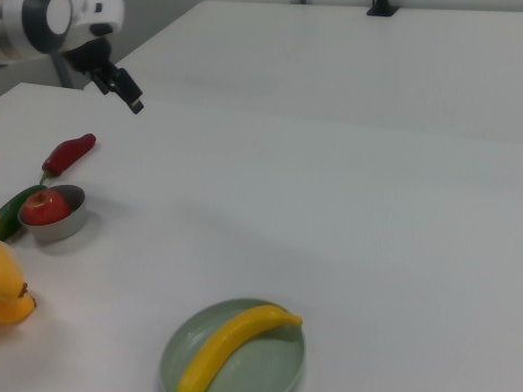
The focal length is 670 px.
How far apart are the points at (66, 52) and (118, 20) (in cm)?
10.6
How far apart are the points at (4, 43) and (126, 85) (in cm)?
22.9
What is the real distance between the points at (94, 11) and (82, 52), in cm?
6.9
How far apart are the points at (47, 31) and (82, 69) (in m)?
0.178
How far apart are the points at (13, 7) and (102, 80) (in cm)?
24.4
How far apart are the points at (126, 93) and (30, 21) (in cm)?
23.7
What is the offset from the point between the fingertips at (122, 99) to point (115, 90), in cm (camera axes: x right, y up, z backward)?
0.6, 0.9, 7.6
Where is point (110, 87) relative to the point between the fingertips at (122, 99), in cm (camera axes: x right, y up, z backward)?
-0.1, 1.4, 7.8
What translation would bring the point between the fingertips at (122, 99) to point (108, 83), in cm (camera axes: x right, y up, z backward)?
-0.4, 2.1, 7.9
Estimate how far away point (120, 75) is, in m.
1.072
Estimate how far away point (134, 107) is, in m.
1.137
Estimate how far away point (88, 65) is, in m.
1.064
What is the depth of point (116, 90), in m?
1.110
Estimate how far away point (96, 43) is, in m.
1.050
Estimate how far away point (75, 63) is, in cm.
106.0
